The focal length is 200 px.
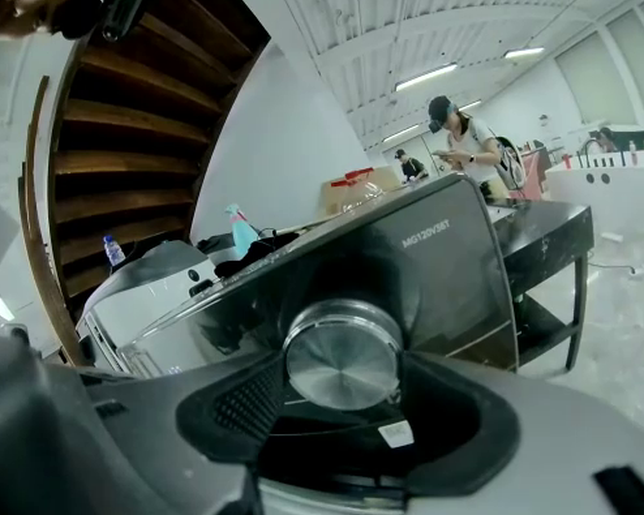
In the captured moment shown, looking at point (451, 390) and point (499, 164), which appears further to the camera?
point (499, 164)

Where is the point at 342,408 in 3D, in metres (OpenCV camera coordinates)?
(0.010, 0.083, 0.092)

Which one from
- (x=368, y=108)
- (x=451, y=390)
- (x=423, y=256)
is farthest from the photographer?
(x=368, y=108)

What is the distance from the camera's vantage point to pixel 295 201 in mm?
1591

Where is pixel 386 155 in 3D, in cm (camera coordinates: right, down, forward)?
(188.7, -305.6, 527.6)

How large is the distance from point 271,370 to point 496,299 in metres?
0.125

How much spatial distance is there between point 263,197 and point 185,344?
63.70 inches

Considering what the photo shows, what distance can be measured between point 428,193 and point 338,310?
0.237 feet

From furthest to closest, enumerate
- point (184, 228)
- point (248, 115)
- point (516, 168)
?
point (184, 228) → point (248, 115) → point (516, 168)

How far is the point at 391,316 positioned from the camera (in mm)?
100

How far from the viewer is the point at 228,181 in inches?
62.64

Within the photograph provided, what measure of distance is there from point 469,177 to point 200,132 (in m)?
1.961

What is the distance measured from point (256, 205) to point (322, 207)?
57.3cm

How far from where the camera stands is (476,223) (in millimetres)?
82

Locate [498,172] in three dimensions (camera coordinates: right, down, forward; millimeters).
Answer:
(1179, -578, 961)

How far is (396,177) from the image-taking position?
1.294 m

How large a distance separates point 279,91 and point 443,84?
13.738 feet

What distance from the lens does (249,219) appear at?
5.495ft

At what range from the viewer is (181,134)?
115.4cm

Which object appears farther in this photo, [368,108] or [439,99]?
[368,108]

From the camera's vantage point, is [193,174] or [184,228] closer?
[193,174]

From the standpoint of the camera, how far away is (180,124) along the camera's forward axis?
115.4 centimetres

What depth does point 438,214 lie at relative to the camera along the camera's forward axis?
0.086m
